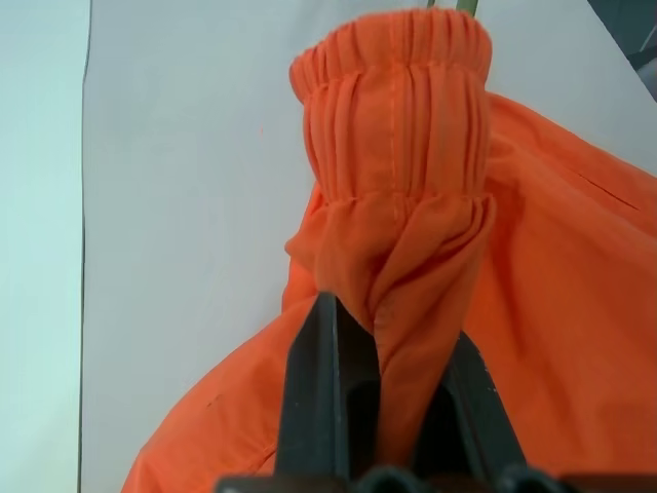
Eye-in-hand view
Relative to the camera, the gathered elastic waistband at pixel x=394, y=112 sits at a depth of 62 millimeters.
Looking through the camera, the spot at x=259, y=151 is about 291 millimeters away.
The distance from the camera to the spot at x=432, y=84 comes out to 63 millimeters.
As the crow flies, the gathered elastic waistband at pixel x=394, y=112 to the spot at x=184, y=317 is 237 millimeters.
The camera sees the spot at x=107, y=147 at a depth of 342 millimeters.
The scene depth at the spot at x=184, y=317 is 264 millimeters.
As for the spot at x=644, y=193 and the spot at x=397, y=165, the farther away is the spot at x=644, y=193.
